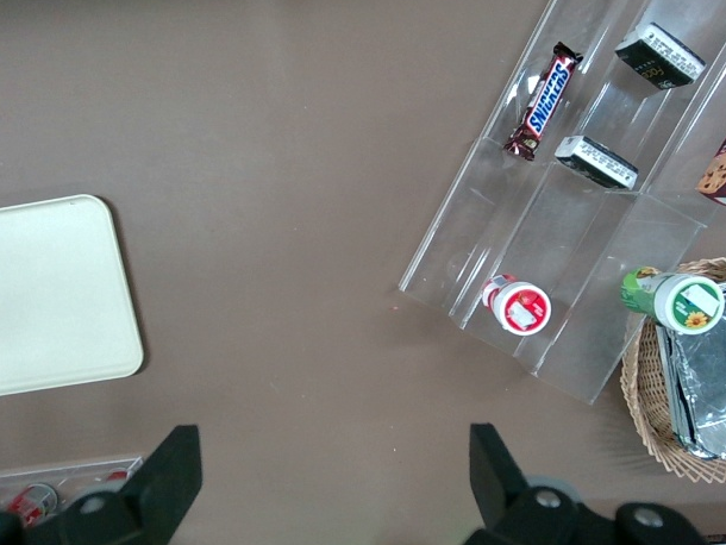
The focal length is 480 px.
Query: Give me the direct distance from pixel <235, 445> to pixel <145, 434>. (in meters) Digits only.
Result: 0.127
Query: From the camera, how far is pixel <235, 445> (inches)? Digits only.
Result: 26.3
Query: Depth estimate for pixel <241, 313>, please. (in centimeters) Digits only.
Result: 64.0
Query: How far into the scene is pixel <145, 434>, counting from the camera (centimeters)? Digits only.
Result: 67.4
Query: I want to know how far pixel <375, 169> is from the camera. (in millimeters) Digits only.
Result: 608
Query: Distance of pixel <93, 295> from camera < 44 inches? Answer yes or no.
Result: yes
